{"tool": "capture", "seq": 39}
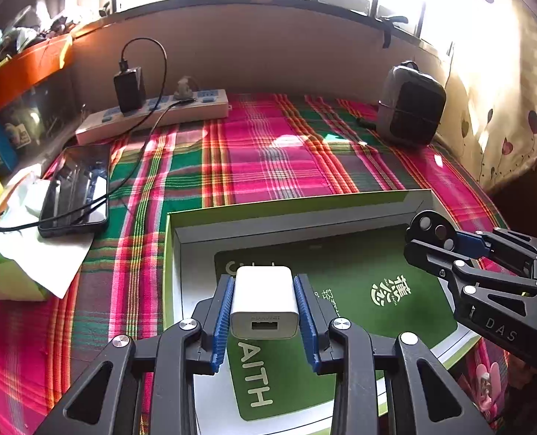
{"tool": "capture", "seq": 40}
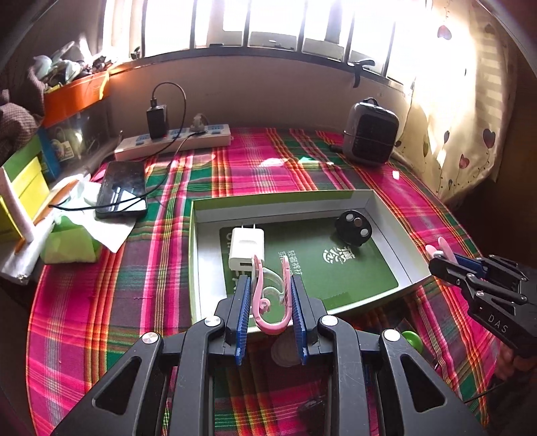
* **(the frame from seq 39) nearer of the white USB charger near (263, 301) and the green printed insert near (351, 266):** white USB charger
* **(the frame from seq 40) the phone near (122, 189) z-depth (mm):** 239
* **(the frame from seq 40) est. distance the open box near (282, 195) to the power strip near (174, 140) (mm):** 265
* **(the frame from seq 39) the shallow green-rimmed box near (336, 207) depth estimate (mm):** 171
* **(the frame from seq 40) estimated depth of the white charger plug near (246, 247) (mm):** 192
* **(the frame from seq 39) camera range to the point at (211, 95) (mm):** 313
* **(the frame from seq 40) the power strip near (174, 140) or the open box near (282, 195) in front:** open box
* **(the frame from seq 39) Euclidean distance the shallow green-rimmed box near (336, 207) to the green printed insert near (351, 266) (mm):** 47
